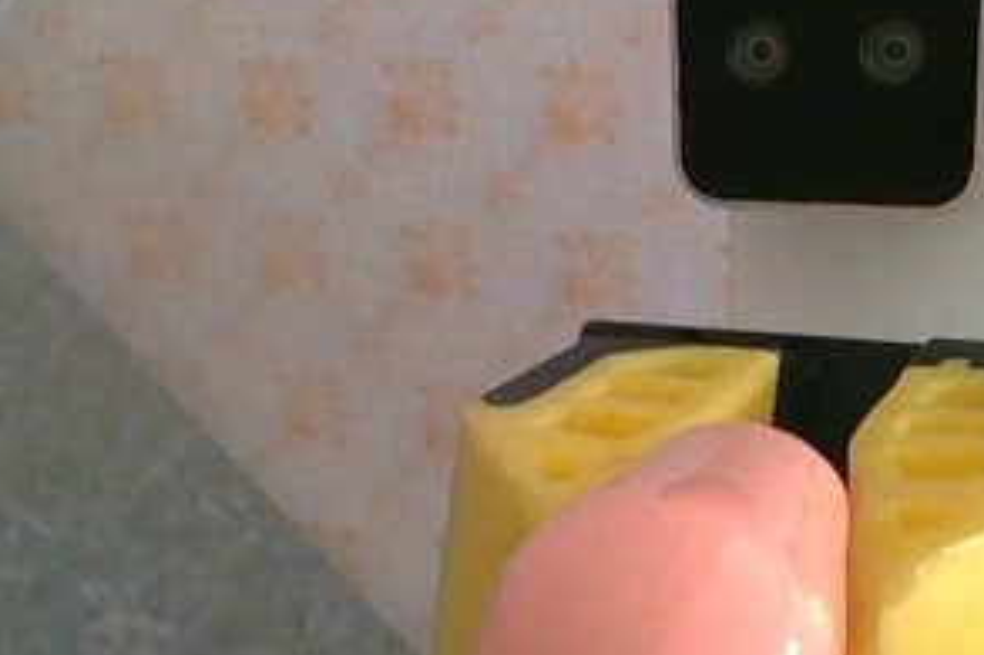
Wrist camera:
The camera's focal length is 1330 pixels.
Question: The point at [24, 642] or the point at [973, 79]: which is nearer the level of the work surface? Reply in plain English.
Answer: The point at [24, 642] is lower.

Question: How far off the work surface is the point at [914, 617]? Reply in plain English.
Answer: It's 36.9 cm up.

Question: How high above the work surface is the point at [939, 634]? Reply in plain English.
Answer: Its height is 36.9 cm.

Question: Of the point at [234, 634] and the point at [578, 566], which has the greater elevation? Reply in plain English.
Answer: The point at [578, 566] is higher.

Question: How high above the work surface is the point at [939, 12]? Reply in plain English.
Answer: It's 40.6 cm up.

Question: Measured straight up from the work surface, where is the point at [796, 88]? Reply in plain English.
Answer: It's 38.7 cm up.

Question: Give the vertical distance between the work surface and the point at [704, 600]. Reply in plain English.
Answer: Its height is 36.8 cm.

